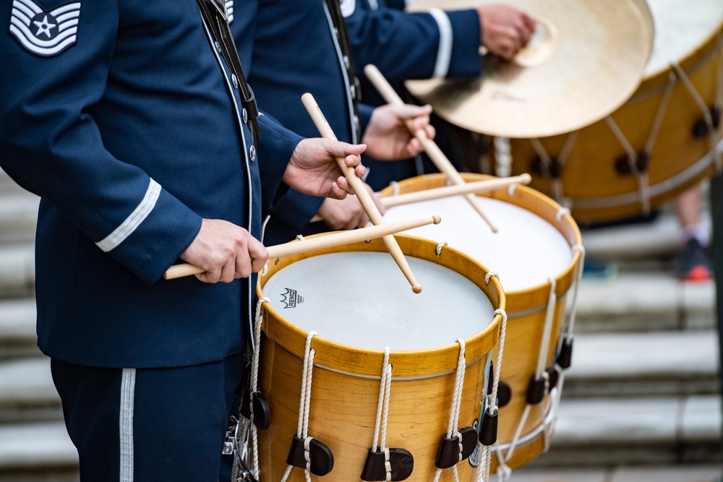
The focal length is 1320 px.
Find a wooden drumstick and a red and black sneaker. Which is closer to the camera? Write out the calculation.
Wooden drumstick: at (317, 244), depth ≈ 187.8 cm
Red and black sneaker: at (694, 262), depth ≈ 347.6 cm
Comparison: 187.8 < 347.6
Answer: wooden drumstick
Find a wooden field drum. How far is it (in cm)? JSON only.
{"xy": [525, 288], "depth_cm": 207.5}
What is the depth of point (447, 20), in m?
2.615
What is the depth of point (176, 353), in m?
1.850
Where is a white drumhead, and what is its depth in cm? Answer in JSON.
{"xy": [377, 301], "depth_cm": 195.9}
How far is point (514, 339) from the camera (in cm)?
210.7
